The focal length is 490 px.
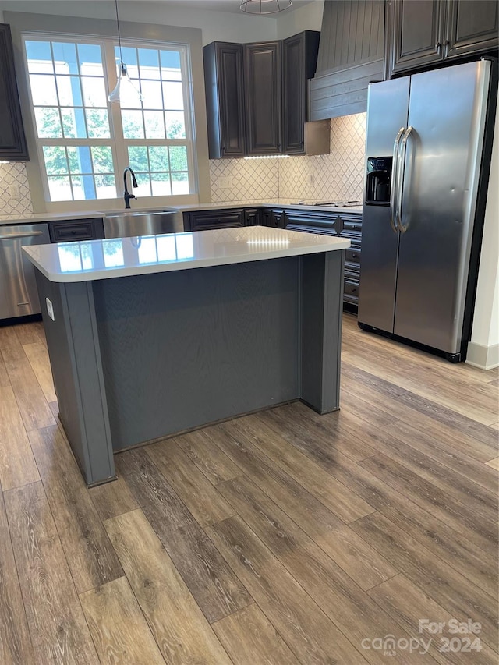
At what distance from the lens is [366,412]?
267 centimetres

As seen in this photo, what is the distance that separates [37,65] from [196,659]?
503cm

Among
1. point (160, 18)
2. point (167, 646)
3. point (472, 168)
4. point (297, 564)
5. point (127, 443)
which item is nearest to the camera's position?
point (167, 646)

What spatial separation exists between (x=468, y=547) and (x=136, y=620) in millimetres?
1130

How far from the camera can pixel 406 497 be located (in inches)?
77.6

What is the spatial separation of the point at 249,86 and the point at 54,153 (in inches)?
82.2

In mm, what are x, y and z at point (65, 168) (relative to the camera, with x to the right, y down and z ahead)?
(-1844, -1645, 4887)

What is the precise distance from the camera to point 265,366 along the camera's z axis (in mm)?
2654

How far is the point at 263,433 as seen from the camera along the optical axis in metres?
2.48

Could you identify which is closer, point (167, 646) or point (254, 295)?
point (167, 646)

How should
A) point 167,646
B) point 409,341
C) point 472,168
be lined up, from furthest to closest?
point 409,341 > point 472,168 > point 167,646

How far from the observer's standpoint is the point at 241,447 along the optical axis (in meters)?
2.37

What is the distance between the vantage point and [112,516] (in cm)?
191

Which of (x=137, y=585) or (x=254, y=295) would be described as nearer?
(x=137, y=585)

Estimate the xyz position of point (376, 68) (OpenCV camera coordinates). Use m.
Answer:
(0.99, -2.06, 3.82)

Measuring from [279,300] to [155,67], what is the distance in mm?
3723

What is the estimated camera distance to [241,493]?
2.03 metres

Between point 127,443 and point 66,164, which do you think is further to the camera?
point 66,164

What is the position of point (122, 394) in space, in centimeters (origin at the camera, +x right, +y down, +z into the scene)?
(-60, 29, 229)

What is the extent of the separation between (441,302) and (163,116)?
3.63m

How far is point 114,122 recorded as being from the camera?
4.97m

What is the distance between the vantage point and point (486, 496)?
1970 millimetres

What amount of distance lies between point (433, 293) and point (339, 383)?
1098 mm
